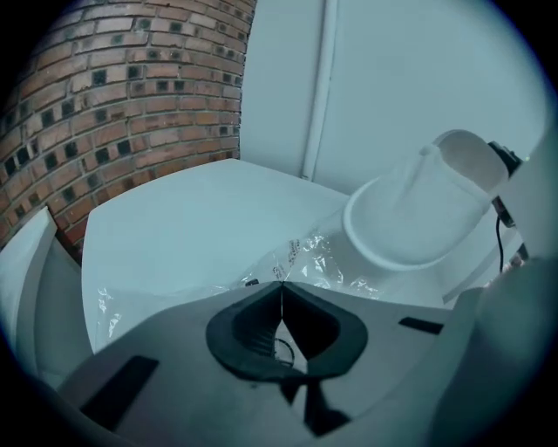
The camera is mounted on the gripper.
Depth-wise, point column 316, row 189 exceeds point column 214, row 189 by eight centimetres.
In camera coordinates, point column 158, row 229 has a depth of eighteen centimetres.
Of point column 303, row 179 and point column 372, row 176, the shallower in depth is point column 372, row 176.
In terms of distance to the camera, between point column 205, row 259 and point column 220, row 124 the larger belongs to point column 220, row 124.
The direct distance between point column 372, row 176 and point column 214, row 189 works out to forty-nine centimetres.
